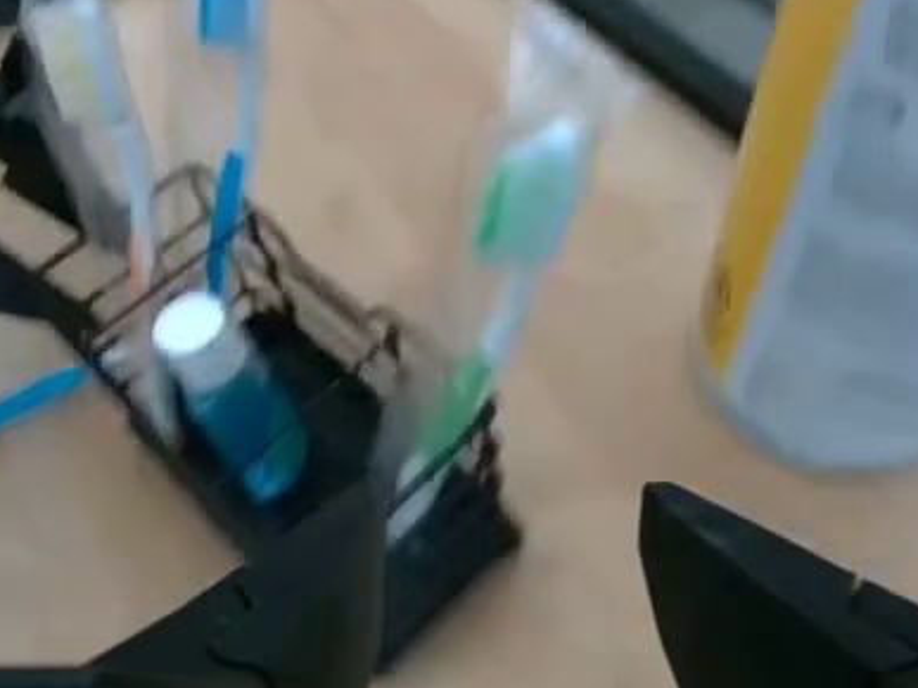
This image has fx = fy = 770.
required jaw opening for the white cap:
21 mm
line length the blue bottle at (240, 411) to the white cap at (200, 340):
34 mm
